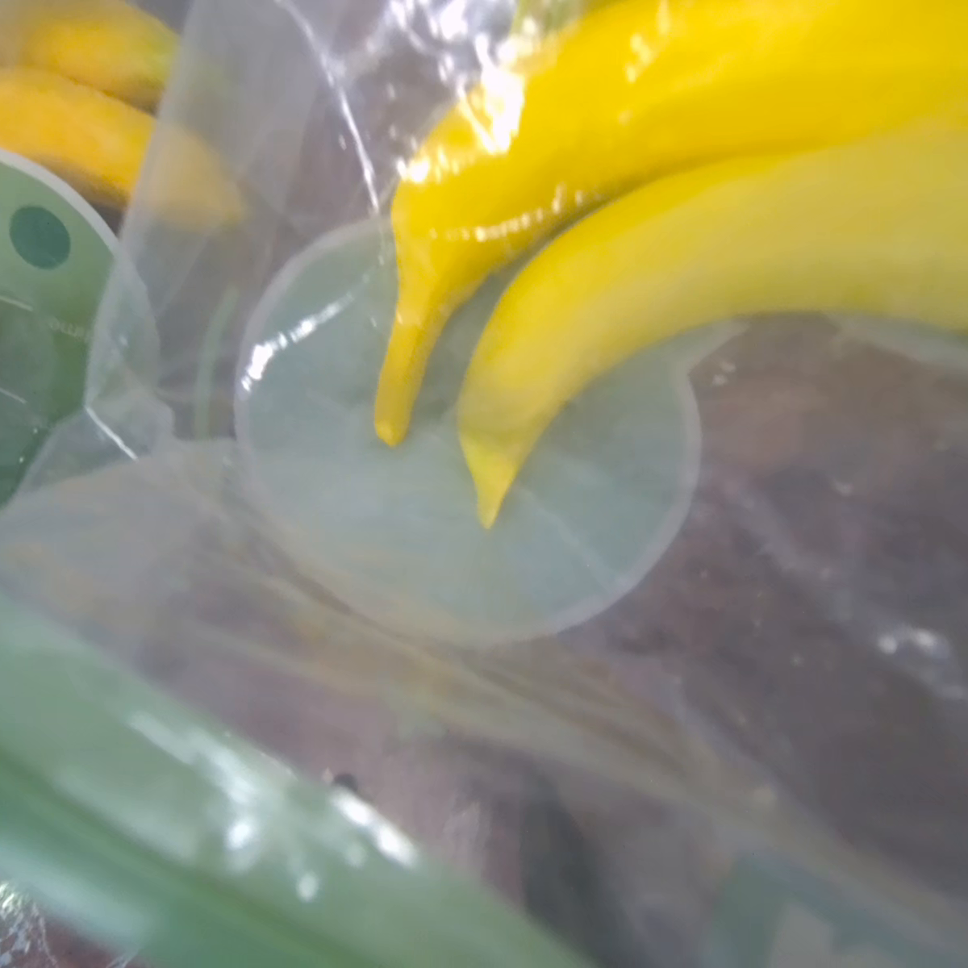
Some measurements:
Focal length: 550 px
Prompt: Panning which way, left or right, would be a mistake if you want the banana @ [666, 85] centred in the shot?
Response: Left.

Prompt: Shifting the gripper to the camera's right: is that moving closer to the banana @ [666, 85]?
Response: Yes.

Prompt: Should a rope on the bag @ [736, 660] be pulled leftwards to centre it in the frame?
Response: Yes.

